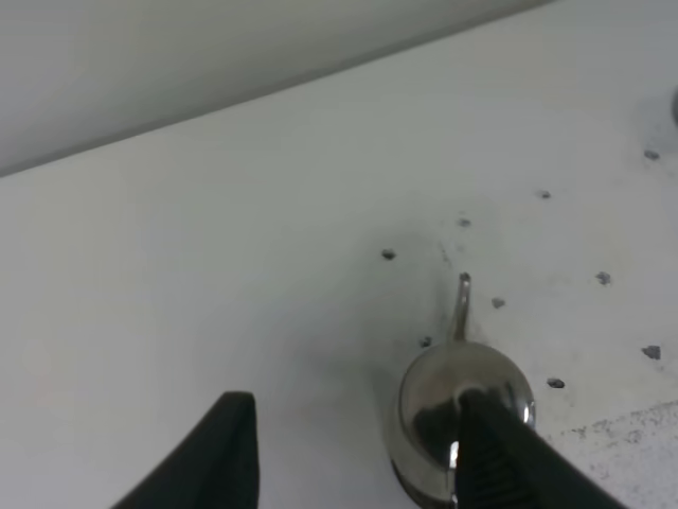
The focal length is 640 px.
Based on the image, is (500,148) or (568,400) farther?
(500,148)

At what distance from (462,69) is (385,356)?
286mm

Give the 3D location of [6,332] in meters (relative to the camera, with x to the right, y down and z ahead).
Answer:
(-0.265, 0.057, 0.508)

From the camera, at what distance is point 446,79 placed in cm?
58.6

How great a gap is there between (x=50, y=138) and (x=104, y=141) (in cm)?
4.9

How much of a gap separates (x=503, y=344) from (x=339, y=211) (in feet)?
0.56

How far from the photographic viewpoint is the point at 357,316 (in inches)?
18.87

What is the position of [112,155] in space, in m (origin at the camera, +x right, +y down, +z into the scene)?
(-0.211, -0.095, 0.590)

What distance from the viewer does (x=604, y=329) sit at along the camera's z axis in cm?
45.2

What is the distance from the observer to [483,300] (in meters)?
0.47

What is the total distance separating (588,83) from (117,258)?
1.405 ft

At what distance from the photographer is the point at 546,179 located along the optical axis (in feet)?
1.71

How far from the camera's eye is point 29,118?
60.9 cm

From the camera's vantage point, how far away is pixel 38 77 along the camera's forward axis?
1.899ft

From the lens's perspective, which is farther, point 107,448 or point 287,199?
point 287,199

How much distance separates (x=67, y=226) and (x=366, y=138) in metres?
0.27

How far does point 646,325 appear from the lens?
45.0 centimetres

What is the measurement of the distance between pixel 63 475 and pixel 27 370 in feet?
0.30

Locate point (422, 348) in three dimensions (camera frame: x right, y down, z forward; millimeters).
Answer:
(56, 64, 461)

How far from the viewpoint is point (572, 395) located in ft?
1.42

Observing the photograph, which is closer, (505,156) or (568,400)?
(568,400)
